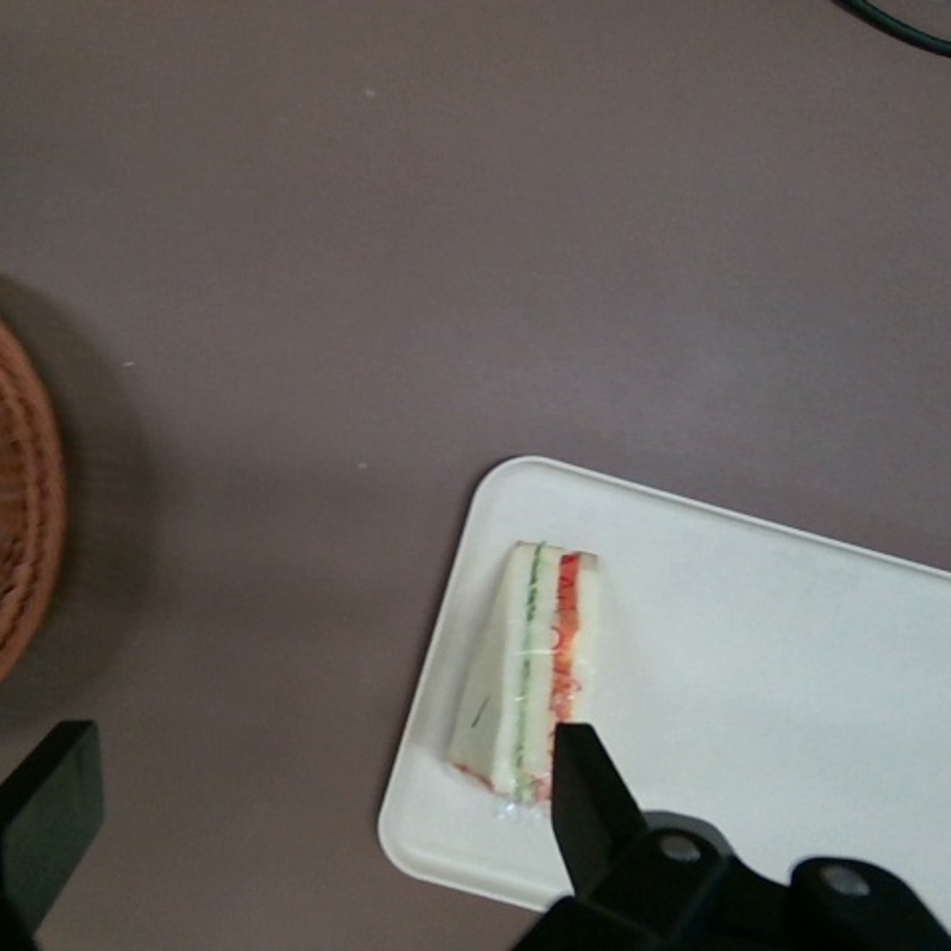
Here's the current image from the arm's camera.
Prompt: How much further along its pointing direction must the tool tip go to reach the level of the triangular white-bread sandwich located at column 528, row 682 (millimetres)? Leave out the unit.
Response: 214

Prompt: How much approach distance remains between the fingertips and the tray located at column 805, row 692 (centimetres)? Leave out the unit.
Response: 27.2

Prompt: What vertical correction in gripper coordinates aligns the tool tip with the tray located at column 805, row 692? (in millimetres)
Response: down by 117

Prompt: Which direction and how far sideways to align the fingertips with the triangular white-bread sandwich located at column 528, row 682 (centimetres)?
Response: right by 8.3

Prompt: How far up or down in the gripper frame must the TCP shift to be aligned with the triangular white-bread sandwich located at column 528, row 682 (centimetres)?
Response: down by 8.4

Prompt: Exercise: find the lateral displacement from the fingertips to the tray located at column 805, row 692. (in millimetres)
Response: right by 260

